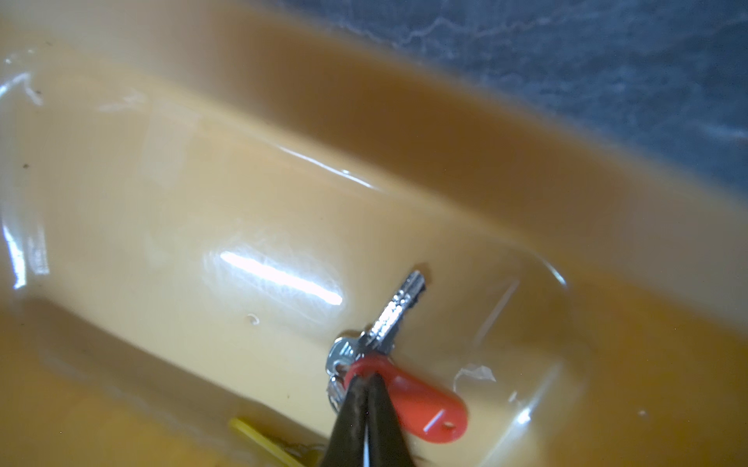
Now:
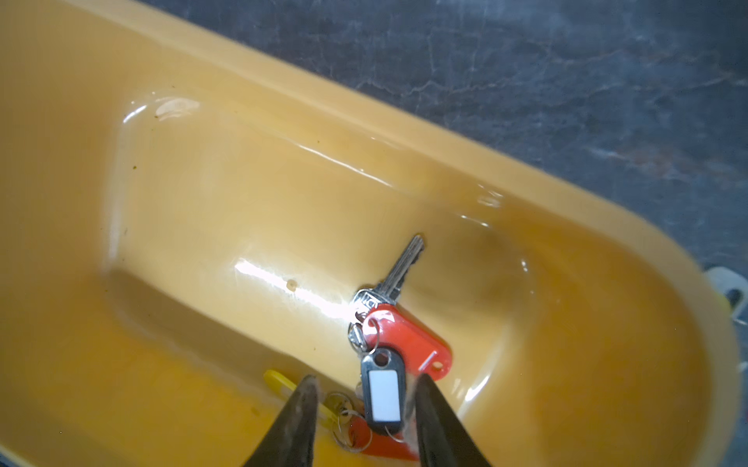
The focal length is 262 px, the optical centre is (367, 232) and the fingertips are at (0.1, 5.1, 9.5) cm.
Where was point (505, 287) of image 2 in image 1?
[550, 331]
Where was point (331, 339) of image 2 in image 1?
[309, 386]
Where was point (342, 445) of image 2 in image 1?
out of view
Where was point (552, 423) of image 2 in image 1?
out of view
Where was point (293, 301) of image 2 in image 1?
[256, 341]
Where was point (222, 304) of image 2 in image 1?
[169, 341]
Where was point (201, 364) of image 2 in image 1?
[151, 411]
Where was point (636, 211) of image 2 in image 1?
out of view
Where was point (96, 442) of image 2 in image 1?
out of view
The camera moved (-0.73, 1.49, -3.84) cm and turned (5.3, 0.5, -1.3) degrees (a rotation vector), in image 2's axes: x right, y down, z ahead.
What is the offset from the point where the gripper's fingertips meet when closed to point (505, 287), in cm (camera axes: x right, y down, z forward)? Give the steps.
Same point in image 1: (550, 331)
Lens distortion: small
With the camera's turn undone = (550, 331) rotated by (-5.3, -0.5, 1.3) degrees = (551, 363)
Shift in y = 363 - 287 = 76 px
Pixels from centre = 363 - 232 = 131 px
Depth = (focal length · move down - pixels from centre · move ahead) / shift = (262 · 1.49 - 131 · (-3.84)) / 76 = (390.38 - (-503.04)) / 76 = 893.42 / 76 = 11.8 cm
Right of the camera ≈ 6.2 cm
Down from the camera ≈ 2.3 cm
From the fingertips = (right, down, depth) - fingertips = (6.2, 2.3, 11.8) - (0.1, 5.1, 9.5) = (6.1, -2.8, 2.3) cm
Would the fingertips close on that exact spot? no
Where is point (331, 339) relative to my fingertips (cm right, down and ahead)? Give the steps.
Same point in image 1: (309, 386)
Lens distortion: small
With the camera's turn undone = (309, 386) rotated by (-5.3, -0.5, 1.3) degrees = (299, 419)
Shift in y = 419 - 339 = 80 px
Pixels from centre = 419 - 232 = 187 px
Depth = (focal length · move down - pixels from centre · move ahead) / shift = (262 · 1.49 - 187 · (-3.84)) / 80 = (390.38 - (-718.08)) / 80 = 1108.46 / 80 = 13.9 cm
Right of the camera ≈ -1.9 cm
Down from the camera ≈ 5.3 cm
From the fingertips = (right, down, depth) - fingertips = (-1.9, 5.3, 13.9) - (0.1, 5.1, 9.5) = (-2.0, 0.2, 4.4) cm
Would the fingertips close on that exact spot? no
